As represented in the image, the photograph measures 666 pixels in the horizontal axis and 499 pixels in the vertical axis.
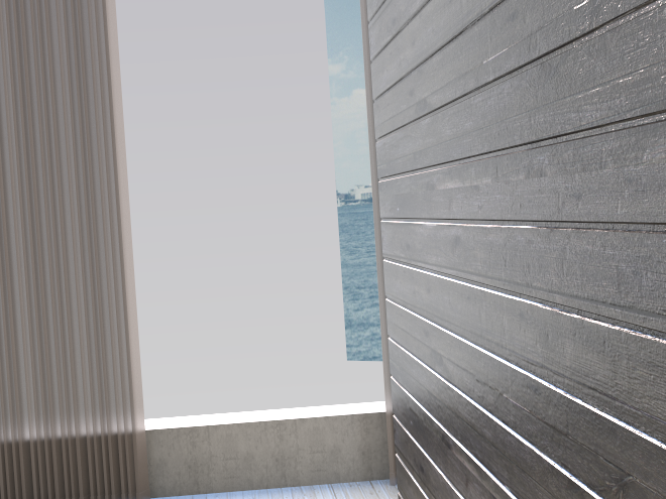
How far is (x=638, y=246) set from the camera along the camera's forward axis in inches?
43.6

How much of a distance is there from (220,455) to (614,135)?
2558mm

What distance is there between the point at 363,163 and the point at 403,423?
31.6 m

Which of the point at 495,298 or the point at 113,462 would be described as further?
the point at 113,462

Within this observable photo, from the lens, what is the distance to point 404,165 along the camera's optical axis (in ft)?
8.07

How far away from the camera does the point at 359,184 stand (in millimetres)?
34209

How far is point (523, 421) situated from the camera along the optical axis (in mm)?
1596

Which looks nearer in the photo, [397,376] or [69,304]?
[397,376]

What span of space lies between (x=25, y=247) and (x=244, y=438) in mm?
1090

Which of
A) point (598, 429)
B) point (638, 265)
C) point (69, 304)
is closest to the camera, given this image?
point (638, 265)

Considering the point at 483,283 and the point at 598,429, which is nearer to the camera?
the point at 598,429

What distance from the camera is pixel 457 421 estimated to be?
2.07m

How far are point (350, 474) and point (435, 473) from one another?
3.85ft

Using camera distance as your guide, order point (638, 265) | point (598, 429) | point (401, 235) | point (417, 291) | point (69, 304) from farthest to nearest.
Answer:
point (69, 304) > point (401, 235) > point (417, 291) > point (598, 429) > point (638, 265)

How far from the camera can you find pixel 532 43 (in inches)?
55.6

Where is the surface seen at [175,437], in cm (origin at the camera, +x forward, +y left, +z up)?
(338, 60, -71)

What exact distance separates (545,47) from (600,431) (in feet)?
1.85

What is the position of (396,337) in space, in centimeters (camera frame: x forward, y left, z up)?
(277, -19, -27)

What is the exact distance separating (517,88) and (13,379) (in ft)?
7.89

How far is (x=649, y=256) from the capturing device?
1081 mm

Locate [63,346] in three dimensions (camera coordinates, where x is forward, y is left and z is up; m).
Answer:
(3.24, 0.99, -0.36)

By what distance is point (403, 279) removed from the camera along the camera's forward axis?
8.50 feet

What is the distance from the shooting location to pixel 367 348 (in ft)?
113
